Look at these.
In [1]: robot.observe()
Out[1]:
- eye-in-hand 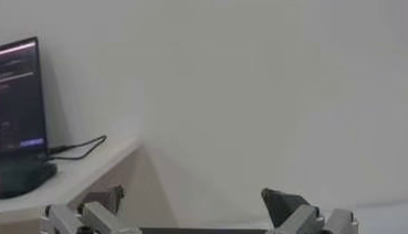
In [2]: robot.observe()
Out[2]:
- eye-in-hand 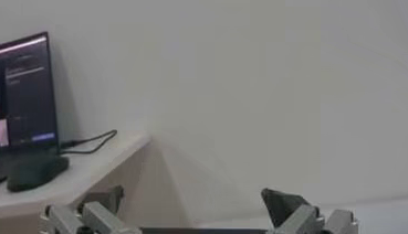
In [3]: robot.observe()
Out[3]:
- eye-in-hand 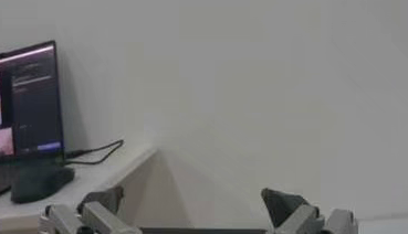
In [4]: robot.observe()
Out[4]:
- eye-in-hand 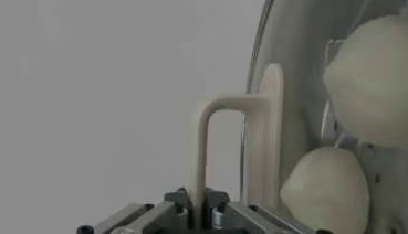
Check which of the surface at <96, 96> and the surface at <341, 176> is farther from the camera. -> surface at <96, 96>
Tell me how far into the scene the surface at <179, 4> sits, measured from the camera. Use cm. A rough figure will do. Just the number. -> 48
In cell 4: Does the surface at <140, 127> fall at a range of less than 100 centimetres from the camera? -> yes
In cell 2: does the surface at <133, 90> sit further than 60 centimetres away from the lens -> yes
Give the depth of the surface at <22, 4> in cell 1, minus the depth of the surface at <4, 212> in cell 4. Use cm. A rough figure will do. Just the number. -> 27
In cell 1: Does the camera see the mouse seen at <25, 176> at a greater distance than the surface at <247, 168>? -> no
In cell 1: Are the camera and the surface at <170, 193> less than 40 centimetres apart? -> no
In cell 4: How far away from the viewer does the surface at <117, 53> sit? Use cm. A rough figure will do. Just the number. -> 48
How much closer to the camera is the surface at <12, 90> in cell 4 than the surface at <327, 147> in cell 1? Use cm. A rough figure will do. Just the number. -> 23
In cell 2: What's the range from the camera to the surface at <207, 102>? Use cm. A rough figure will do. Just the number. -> 73
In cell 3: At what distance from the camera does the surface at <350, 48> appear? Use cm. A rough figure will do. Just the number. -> 66
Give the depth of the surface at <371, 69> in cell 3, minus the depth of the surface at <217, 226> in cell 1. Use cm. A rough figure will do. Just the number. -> -10
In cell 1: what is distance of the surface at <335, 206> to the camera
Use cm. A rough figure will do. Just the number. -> 72
